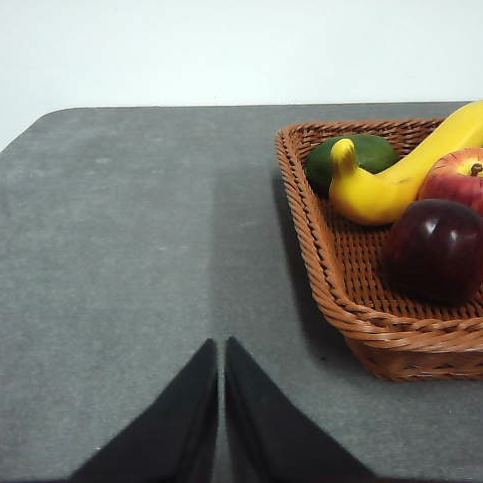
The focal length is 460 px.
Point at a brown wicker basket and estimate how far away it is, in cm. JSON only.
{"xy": [406, 339], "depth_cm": 20.7}
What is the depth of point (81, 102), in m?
0.70
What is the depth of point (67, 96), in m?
0.70
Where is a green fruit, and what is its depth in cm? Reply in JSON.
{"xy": [376, 155], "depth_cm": 39.5}
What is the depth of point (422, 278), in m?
0.28
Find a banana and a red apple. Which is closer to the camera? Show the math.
Banana: pixel (371, 200), depth ≈ 33.7 cm
Red apple: pixel (439, 247), depth ≈ 26.5 cm
Comparison: 26.5 < 33.7
Answer: red apple
